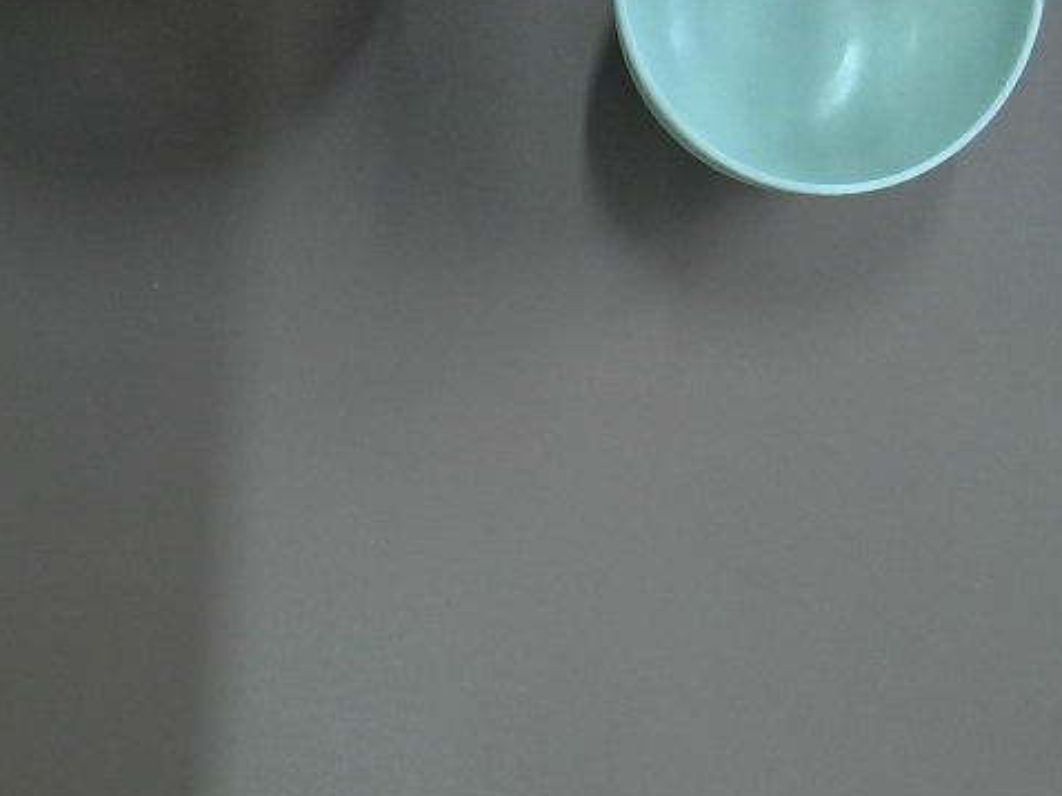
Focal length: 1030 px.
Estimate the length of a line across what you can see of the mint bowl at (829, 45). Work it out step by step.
True span: about 12.7 cm
Edge pixels: (625, 56), (1029, 56)
Span in the image = 1029 - 625 = 404 px
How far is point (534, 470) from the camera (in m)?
0.374
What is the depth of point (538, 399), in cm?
37.2
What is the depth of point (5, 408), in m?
0.361
